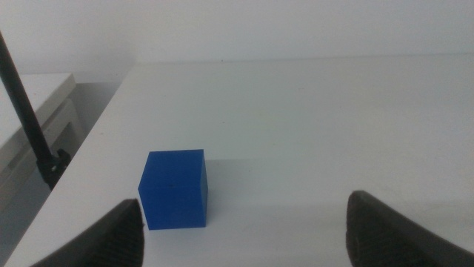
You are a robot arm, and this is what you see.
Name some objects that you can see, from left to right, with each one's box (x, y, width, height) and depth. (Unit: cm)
1. black metal pole: [0, 32, 70, 157], 44.9 cm
2. blue cube: [138, 150, 70, 80], 26.8 cm

